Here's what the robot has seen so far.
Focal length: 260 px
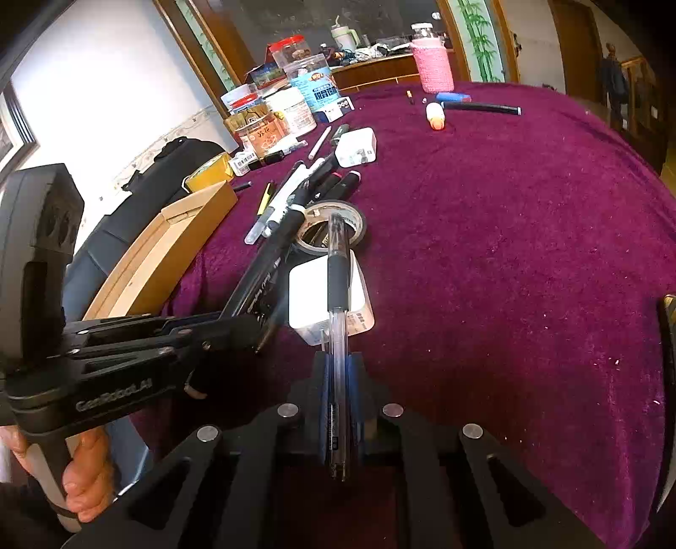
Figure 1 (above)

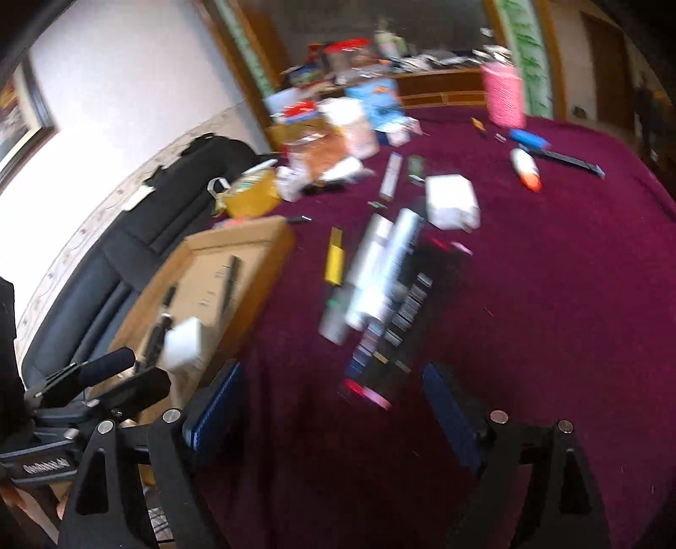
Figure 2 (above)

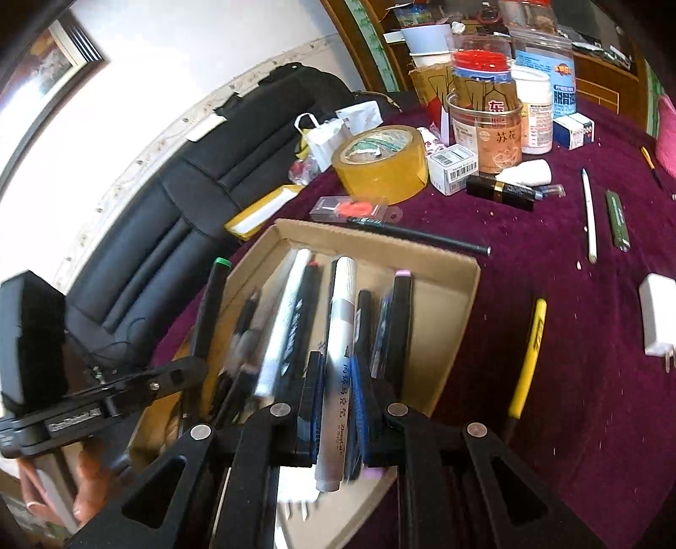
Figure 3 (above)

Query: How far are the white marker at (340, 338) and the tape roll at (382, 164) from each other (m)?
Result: Looks like 0.184 m.
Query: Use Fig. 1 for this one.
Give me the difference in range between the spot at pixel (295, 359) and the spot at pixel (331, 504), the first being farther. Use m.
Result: 0.060 m more distance.
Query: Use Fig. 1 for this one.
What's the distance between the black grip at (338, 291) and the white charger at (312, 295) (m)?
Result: Somewhere around 0.020 m.
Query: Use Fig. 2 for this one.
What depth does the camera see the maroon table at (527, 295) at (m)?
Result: That's 0.162 m.
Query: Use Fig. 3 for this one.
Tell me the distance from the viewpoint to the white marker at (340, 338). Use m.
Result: About 0.126 m.
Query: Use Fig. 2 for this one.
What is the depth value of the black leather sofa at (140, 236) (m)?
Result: That's 0.919 m.
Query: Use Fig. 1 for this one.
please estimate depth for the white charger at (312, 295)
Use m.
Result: That's 0.149 m.
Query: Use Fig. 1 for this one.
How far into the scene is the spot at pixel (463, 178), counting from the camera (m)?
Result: It's about 0.206 m away.
